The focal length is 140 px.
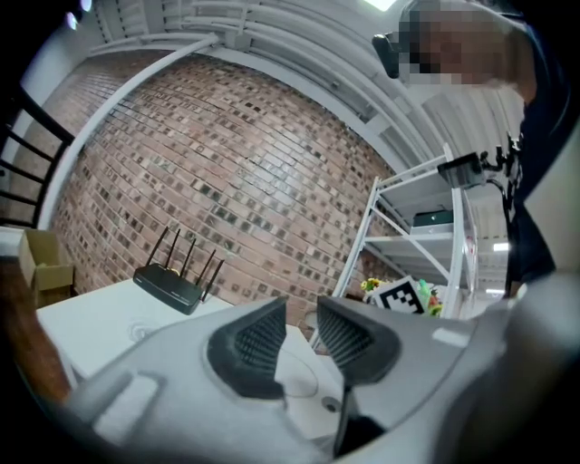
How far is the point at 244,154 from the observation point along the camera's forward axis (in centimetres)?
68.1

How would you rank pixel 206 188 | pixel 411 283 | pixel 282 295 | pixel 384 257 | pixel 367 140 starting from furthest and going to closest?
1. pixel 367 140
2. pixel 384 257
3. pixel 282 295
4. pixel 206 188
5. pixel 411 283

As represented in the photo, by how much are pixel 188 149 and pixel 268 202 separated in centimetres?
55.8

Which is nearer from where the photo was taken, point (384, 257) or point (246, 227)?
point (246, 227)

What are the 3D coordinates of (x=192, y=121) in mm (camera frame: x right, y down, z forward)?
(-618, -664, 580)

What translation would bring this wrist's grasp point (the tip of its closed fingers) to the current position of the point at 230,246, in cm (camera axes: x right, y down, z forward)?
(-32.2, 2.3, 52.6)

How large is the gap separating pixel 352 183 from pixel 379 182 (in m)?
0.22

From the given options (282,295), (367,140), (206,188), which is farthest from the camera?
(367,140)

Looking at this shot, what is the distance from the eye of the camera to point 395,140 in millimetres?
1262

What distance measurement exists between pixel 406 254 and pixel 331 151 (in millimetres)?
849

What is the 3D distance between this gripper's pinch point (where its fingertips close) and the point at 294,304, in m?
0.71

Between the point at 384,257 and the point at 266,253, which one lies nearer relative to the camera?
the point at 266,253

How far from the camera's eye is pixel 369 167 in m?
1.00

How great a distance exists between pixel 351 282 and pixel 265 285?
1.870ft

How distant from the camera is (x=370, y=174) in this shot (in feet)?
3.26

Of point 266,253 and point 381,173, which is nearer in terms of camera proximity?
point 266,253

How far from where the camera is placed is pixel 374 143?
3.423 feet

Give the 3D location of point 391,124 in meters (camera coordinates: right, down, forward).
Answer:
(0.887, -0.975, 0.899)

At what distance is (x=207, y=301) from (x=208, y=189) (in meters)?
0.54

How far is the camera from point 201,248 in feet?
1.93

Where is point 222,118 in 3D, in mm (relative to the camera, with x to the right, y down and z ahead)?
(-443, -697, 642)

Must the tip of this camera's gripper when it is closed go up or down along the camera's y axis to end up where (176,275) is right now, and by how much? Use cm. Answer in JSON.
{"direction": "down", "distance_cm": 13.8}

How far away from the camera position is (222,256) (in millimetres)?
619

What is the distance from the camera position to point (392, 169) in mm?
1123

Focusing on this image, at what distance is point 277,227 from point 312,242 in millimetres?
219

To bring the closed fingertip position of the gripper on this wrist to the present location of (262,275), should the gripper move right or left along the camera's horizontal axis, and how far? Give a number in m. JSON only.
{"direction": "left", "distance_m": 0.172}

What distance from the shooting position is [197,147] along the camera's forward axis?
0.59m
